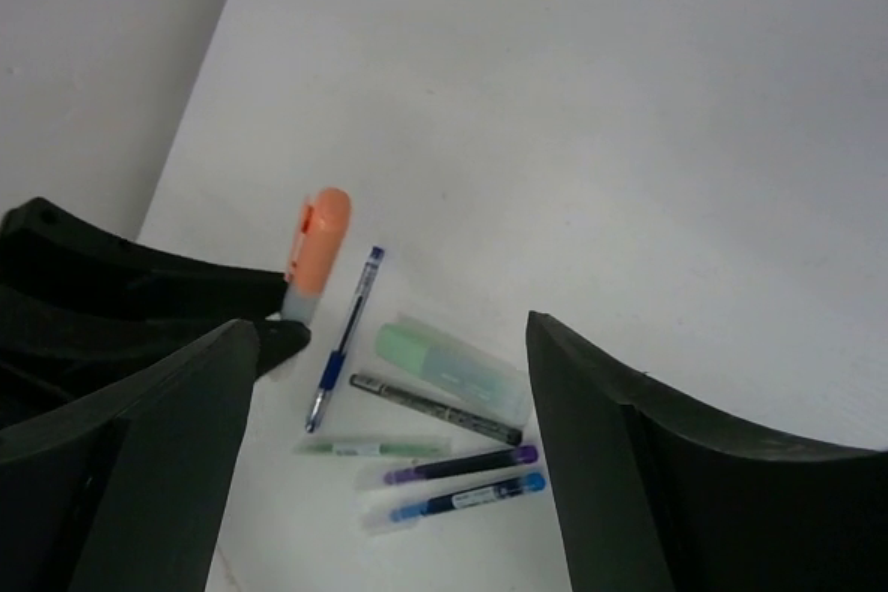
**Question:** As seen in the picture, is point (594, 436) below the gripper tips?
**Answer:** yes

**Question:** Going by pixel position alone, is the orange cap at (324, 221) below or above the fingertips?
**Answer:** above

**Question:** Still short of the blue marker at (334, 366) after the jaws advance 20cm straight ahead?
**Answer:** no

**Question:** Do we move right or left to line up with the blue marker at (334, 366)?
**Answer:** left

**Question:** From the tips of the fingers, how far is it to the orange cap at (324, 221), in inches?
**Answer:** 3.3in

